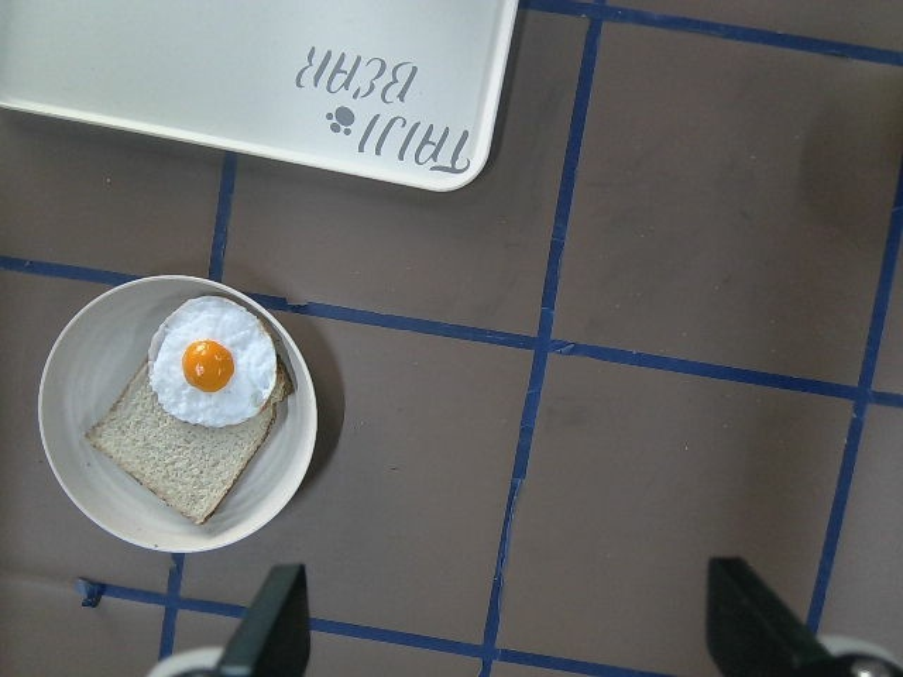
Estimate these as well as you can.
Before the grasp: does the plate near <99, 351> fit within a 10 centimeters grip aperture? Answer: No.
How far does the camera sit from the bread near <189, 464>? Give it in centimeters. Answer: About 47.6 centimeters.
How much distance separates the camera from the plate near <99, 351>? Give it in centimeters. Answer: About 47.7 centimeters.
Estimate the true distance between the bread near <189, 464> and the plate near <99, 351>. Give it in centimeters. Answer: About 10.5 centimeters.
